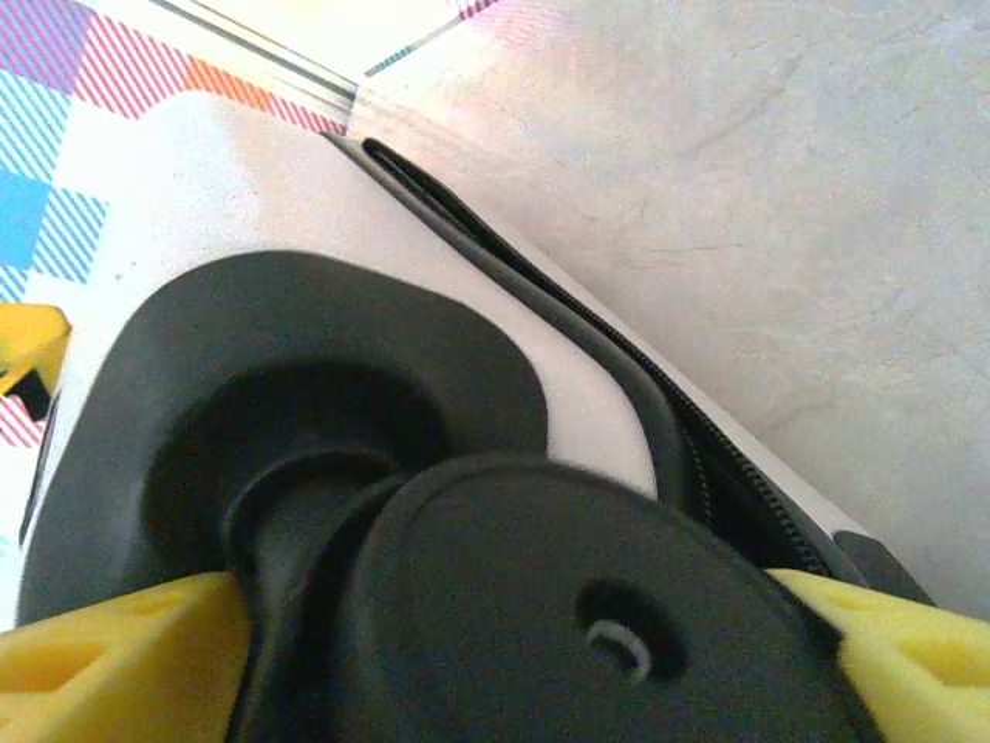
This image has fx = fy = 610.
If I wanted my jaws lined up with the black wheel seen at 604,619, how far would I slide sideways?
1.1 cm to the right.
